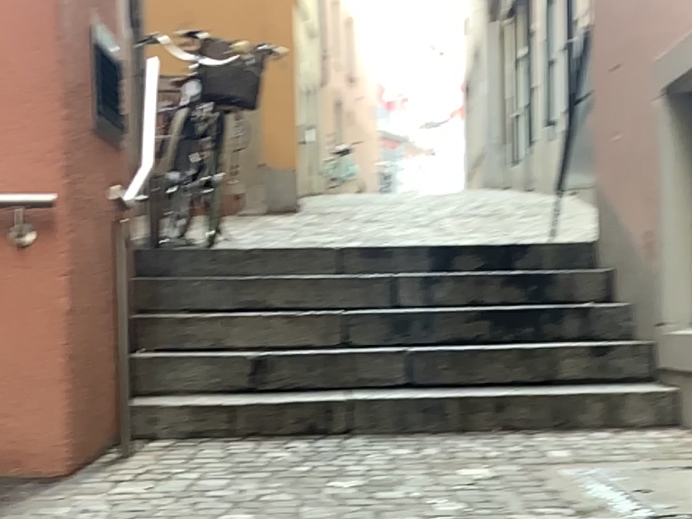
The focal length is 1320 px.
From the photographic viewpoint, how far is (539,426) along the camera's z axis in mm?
4908

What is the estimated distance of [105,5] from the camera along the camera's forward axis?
182 inches

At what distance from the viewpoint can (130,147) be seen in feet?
15.8

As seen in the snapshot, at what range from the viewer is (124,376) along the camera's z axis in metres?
4.58

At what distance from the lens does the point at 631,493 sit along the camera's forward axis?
11.5ft

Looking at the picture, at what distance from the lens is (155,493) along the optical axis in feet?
11.7
